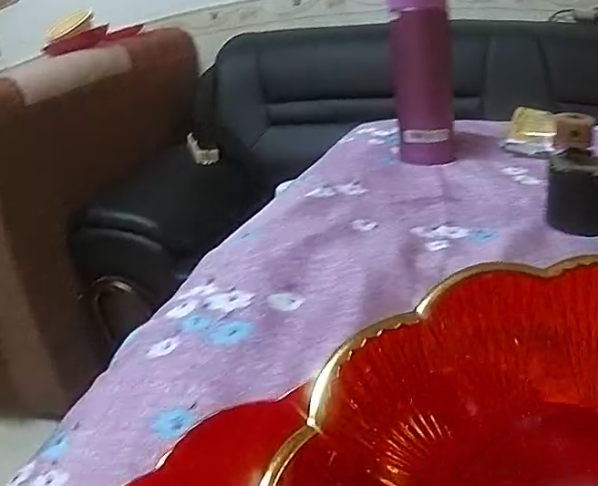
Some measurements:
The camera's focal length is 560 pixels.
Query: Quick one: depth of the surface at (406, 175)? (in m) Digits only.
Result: 0.564
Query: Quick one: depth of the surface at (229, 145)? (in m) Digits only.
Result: 1.649
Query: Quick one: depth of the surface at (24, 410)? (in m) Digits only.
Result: 1.509
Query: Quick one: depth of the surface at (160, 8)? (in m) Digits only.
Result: 1.884
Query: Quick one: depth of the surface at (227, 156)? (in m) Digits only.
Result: 1.645
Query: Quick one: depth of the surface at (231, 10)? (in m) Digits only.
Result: 1.824
